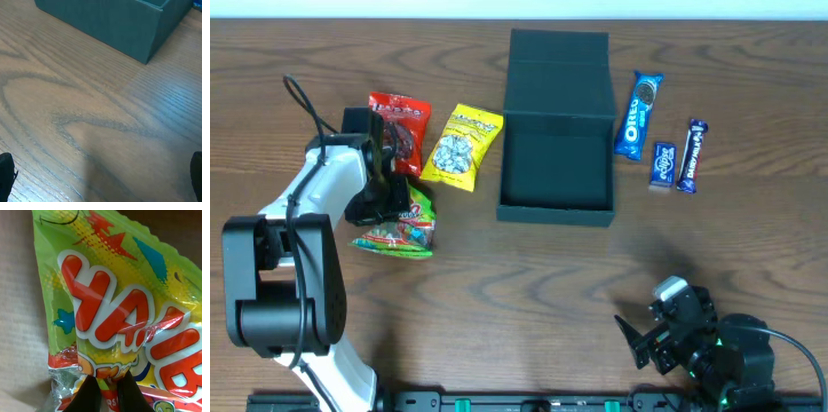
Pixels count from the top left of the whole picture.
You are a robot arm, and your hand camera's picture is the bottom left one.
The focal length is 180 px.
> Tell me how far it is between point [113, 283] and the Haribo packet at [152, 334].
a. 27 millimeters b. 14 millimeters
a.
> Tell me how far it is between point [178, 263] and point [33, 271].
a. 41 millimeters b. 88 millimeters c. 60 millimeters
c.
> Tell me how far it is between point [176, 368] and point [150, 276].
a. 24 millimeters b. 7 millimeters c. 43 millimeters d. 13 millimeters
c.
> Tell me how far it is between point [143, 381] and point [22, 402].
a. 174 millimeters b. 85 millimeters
b.
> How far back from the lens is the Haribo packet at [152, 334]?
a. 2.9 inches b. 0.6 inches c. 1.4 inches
a.
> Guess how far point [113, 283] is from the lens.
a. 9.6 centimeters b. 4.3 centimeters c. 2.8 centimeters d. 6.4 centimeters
d.
